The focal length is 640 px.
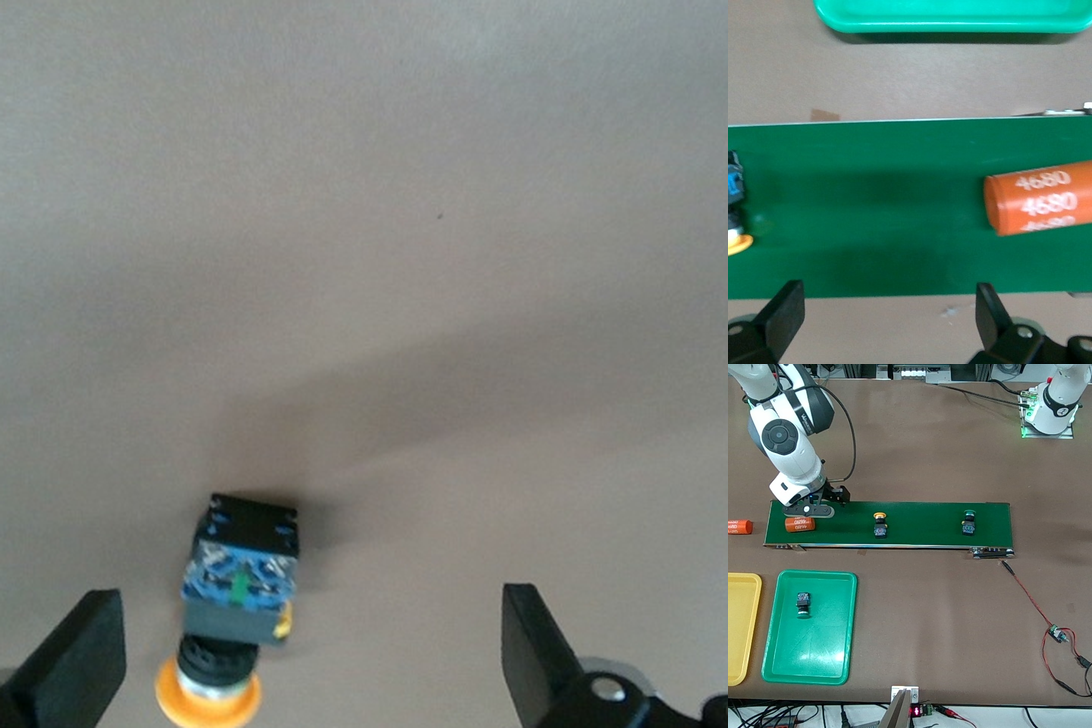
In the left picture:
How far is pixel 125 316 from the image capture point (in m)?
0.203

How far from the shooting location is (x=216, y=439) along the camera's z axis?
224 millimetres

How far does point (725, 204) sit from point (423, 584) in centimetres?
17.5

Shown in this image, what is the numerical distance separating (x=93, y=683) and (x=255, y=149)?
0.144 meters

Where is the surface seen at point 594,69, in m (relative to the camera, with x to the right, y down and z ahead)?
(0.069, -0.088, 0.191)

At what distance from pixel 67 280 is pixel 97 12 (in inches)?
3.01

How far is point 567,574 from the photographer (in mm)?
262

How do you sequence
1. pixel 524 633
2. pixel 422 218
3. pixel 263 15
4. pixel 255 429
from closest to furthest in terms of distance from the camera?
pixel 524 633, pixel 263 15, pixel 422 218, pixel 255 429

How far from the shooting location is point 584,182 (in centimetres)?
20.3

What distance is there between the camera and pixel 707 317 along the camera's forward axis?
225mm

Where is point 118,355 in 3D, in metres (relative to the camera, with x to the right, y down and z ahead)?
(-0.080, -0.003, 0.208)

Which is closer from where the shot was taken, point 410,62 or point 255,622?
point 410,62

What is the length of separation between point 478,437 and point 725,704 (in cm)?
13.6

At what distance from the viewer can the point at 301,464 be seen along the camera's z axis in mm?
231

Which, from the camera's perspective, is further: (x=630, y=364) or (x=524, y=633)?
(x=630, y=364)

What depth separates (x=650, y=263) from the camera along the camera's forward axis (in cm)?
21.6

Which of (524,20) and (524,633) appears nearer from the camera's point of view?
(524,633)

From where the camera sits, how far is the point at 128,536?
23.4 cm

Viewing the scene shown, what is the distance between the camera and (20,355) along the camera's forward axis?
0.204 meters

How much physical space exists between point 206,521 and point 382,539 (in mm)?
68

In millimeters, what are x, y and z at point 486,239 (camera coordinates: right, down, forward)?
(39, -40, 207)

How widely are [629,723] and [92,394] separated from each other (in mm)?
179

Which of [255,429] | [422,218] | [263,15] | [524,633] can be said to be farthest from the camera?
[255,429]
